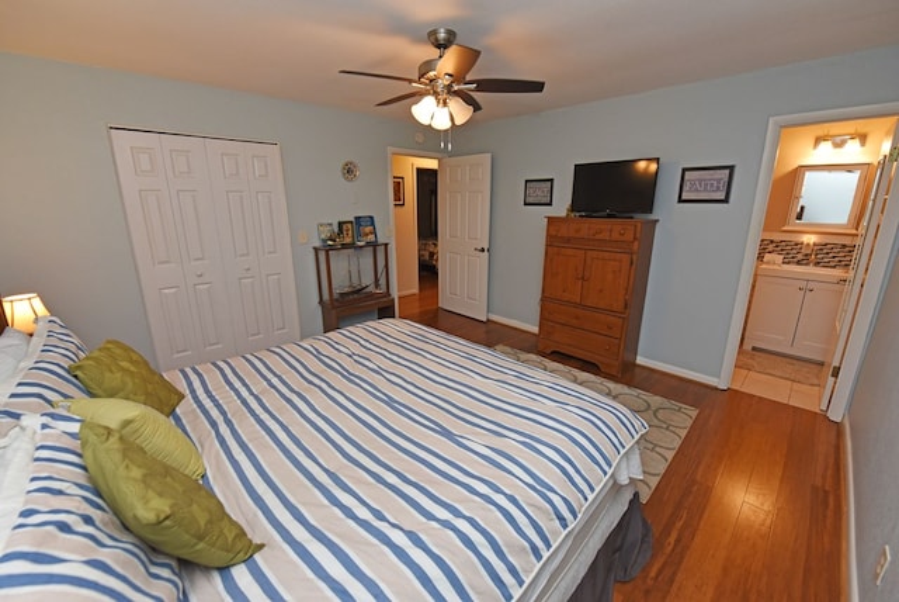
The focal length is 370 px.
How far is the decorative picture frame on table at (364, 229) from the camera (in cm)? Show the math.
Endpoints: (365, 215), (365, 243)
Real size ≈ 30.9 cm
Size in the image = 243 − 215 = 28 px
Distance = focal length × real size / size in the image = 370 × 30.9 / 28 = 408.3 cm
